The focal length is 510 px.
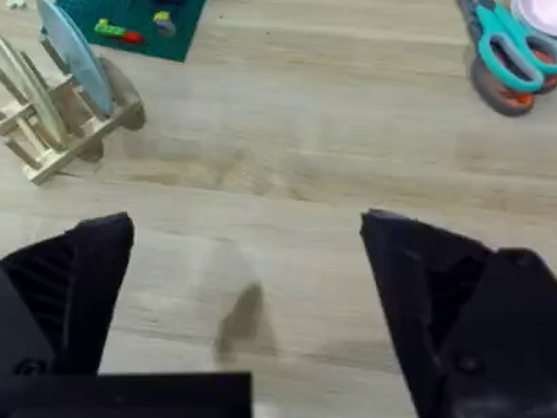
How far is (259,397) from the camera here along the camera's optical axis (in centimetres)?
41.5

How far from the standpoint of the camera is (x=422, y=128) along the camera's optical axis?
488 mm

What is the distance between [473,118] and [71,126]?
381 mm

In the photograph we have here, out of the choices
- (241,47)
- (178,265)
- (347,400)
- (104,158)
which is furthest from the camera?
(241,47)

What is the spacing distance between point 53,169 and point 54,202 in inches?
1.24

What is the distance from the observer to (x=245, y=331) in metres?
0.430

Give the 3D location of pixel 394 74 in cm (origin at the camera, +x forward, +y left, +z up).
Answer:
(50.5, -11.4, 13.4)

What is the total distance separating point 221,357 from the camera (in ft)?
1.390

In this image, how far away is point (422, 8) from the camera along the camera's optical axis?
1.733 ft

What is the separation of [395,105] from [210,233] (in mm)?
217

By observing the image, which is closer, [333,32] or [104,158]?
[104,158]

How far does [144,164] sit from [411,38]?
297mm

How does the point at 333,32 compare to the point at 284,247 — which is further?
the point at 333,32

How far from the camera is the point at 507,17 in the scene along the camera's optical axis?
0.499 m

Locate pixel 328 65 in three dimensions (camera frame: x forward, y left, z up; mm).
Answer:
(508, -49, 144)

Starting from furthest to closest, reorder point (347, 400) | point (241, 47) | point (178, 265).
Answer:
point (241, 47)
point (178, 265)
point (347, 400)

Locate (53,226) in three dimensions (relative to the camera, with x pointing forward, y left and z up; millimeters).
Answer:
(456, 209, -16)

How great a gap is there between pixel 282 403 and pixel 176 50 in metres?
0.351

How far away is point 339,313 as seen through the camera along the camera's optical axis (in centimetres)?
43.5

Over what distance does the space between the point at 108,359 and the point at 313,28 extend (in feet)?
1.229

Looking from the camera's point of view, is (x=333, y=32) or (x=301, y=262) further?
(x=333, y=32)

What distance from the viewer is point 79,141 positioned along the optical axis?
0.464 meters

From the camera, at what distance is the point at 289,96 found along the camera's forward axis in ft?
1.632
